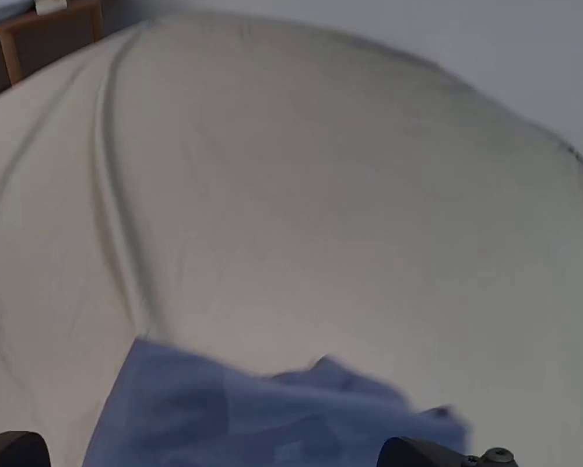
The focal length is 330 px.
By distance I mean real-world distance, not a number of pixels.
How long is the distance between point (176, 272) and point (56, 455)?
0.184 metres

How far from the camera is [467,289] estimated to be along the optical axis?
361 mm

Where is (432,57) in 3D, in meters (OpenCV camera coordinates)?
(0.522, -0.621, 1.034)

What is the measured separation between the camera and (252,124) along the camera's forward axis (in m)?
0.488

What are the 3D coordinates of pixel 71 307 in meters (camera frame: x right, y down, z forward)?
(-0.182, 0.059, 0.229)

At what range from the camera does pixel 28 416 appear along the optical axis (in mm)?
160

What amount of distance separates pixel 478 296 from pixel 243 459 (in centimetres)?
31.9

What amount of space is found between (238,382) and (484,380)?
252 mm

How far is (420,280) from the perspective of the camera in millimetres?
350

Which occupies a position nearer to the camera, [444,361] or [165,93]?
[444,361]

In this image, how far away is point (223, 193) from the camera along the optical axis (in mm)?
367

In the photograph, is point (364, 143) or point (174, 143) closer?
point (174, 143)

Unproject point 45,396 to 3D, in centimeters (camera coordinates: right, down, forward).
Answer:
(-17.6, 11.8, 17.4)

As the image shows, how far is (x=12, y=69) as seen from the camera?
25.60 inches

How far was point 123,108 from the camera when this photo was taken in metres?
0.463

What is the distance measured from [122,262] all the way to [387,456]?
0.267m

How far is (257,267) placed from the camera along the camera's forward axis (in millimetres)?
308

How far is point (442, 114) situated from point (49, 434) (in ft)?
2.989

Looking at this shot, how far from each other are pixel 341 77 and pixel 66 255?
0.697 meters

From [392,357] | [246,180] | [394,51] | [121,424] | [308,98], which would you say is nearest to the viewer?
[121,424]

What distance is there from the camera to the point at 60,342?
20.7cm

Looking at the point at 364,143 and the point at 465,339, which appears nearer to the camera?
the point at 465,339

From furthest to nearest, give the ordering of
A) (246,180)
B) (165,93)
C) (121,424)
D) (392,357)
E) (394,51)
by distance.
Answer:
(394,51)
(165,93)
(246,180)
(392,357)
(121,424)
